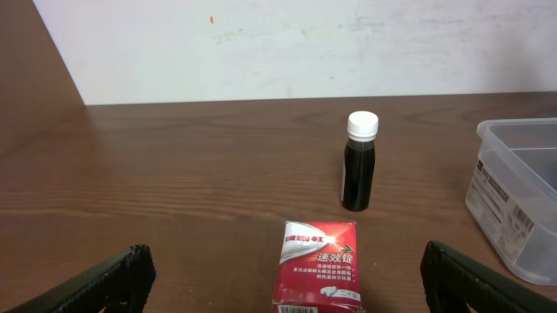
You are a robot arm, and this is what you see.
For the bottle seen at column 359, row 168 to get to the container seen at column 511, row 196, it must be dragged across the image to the right.
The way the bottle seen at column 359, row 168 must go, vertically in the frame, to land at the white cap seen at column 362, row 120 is up.
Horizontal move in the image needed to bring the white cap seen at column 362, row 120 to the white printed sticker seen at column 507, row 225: right.
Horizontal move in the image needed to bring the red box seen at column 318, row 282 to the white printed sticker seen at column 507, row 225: right.
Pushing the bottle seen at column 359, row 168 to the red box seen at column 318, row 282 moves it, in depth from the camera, closer
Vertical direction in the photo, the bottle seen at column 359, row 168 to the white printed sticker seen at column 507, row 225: down.
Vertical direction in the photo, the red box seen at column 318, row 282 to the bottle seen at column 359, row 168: up.
